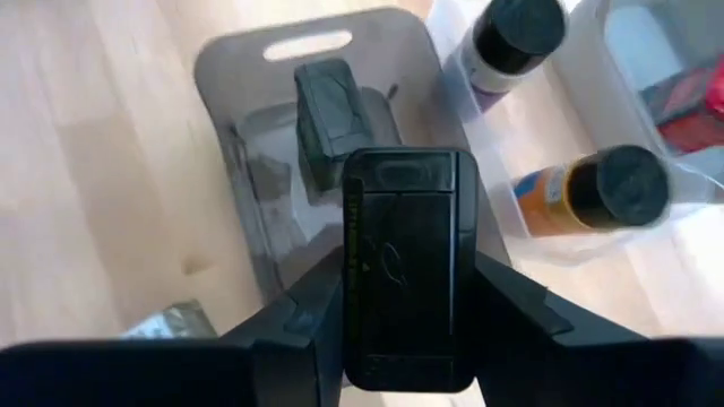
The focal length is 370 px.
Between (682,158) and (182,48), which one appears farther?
(682,158)

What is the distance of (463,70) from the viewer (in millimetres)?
225

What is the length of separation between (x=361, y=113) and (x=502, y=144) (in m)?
0.163

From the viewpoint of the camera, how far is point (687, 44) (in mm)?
338

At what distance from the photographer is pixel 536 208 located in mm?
234

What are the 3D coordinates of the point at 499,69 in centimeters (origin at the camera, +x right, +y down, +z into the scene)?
(8.1, -7.8, 21.1)

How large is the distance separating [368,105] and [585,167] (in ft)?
0.528

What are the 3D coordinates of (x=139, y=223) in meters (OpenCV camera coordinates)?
(-0.152, 0.012, 0.252)

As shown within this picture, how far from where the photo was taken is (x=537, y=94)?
325 millimetres

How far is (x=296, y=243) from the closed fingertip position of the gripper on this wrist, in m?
0.168

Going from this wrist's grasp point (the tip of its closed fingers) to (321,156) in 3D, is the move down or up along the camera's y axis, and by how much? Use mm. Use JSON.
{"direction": "up", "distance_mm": 45}

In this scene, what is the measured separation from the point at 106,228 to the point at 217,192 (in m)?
0.076

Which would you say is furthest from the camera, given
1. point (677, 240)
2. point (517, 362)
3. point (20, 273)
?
point (677, 240)

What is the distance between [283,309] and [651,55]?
44.0 cm

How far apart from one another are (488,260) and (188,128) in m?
0.247

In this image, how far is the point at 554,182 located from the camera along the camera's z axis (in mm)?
219

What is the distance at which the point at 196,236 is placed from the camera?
0.842 feet

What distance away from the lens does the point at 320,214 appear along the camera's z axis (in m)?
0.274

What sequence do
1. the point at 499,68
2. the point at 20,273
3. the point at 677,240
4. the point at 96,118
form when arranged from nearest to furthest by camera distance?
the point at 499,68 < the point at 20,273 < the point at 96,118 < the point at 677,240

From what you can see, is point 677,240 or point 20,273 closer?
point 20,273

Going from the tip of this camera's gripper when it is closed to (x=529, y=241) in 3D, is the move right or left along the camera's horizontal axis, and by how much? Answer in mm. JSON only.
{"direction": "right", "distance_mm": 89}

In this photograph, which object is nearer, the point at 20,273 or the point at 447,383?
the point at 447,383

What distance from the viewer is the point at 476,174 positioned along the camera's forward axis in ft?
0.274

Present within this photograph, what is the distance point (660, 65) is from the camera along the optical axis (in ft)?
1.149

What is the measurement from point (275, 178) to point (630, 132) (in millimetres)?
272

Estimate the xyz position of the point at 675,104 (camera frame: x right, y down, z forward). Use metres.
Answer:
(0.241, -0.077, 0.277)

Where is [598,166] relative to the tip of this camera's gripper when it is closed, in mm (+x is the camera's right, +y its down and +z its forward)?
(115, -39, 82)
